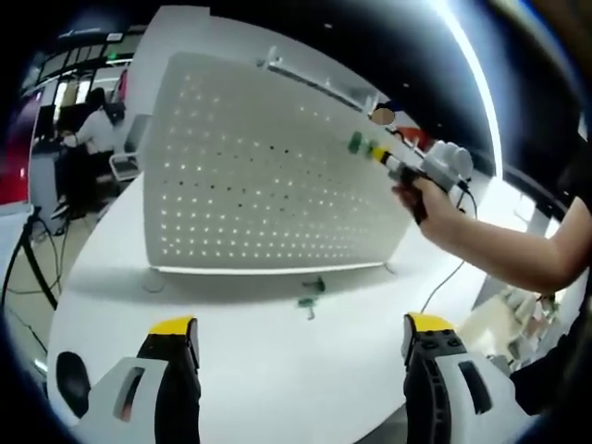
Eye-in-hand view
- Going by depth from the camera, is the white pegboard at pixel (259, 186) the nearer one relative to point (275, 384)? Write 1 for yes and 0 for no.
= 0
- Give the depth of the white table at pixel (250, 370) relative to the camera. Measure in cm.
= 21.7
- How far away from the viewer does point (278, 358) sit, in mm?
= 250
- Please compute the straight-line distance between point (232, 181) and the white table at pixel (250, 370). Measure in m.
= 0.283
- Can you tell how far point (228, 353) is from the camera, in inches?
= 9.0
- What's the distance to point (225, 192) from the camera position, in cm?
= 29.3
